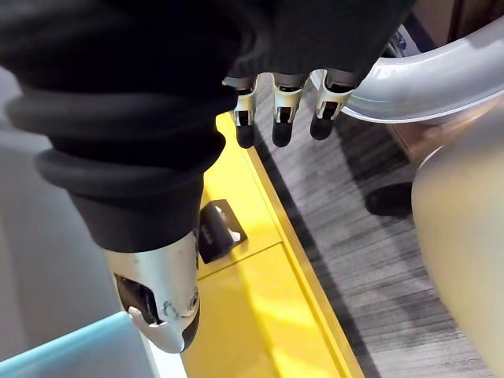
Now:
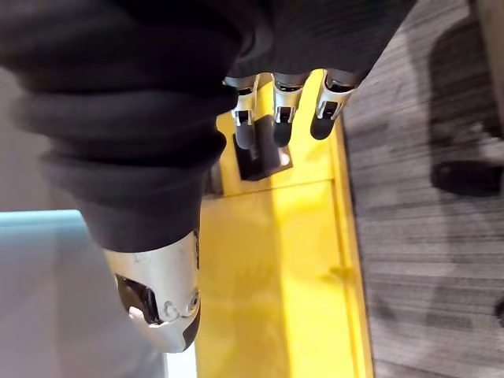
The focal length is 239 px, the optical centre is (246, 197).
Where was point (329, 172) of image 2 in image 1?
[276, 235]
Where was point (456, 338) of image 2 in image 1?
[449, 347]
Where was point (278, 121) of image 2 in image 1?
on the gripper
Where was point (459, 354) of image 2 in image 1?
[458, 363]
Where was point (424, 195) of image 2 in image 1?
[367, 223]
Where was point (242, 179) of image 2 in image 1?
[207, 259]
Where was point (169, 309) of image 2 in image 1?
on the gripper
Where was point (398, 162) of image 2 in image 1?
[337, 200]
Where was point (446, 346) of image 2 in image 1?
[445, 359]
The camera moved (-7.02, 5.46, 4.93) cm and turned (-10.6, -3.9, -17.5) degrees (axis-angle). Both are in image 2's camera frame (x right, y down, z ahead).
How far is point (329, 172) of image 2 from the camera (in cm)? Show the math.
Match in image 1: (276, 235)
Lens distortion: small
Without the rotation = (276, 235) rotated by (10.6, 3.9, 17.5) degrees = (286, 201)
Shift in x = 286 − 329 = -43 px
Pixels from centre = 286 − 246 = 40 px
Depth = (focal length × move right − pixels from centre × move ahead) / shift = (239 × (-7.02) − 40 × 4.93) / (-43) = (-1677.78 − 197.2) / (-43) = -1874.98 / (-43) = 43.6 cm
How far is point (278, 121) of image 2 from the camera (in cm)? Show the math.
Match in image 1: it moves with the camera, so can't triangulate
Depth ≈ 17.4 cm
